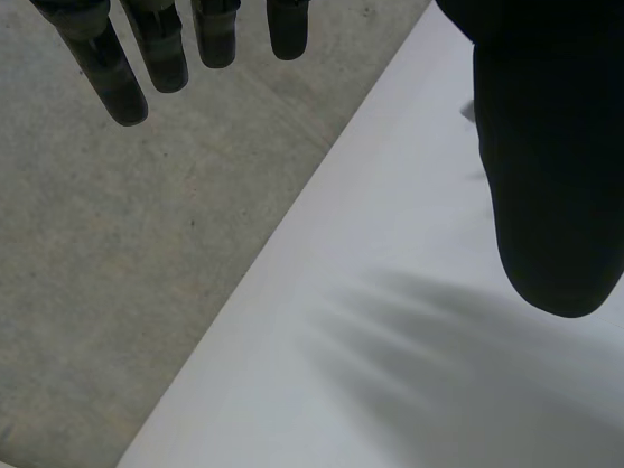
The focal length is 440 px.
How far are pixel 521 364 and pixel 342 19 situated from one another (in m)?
0.600

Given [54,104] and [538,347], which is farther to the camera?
[54,104]

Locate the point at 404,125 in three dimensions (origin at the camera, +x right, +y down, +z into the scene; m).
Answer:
(0.102, -0.120, 0.486)

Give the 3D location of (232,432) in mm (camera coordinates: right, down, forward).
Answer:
(-71, 176, 388)

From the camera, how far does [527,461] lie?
0.181 meters

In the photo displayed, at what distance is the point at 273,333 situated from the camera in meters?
0.442

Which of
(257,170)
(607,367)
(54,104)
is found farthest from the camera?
(257,170)

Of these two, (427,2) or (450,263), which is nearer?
(450,263)

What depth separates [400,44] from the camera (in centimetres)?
70.4

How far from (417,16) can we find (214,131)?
393 mm

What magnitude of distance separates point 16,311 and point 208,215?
0.843 ft

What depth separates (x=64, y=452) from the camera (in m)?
0.546

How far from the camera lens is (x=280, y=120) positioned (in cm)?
63.3

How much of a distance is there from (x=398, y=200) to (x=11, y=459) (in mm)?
548

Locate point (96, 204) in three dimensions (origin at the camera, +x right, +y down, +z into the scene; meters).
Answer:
(-0.269, -0.037, 0.543)

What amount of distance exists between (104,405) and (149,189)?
0.936 ft

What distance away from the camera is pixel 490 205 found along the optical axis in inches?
11.63

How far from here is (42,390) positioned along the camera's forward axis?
53.2cm

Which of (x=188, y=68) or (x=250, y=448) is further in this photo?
(x=188, y=68)

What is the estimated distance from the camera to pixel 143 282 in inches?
22.49

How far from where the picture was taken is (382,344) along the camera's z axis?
299mm

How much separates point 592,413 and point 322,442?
0.168 metres

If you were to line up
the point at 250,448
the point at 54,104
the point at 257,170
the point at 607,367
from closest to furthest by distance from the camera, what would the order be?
the point at 607,367, the point at 250,448, the point at 54,104, the point at 257,170
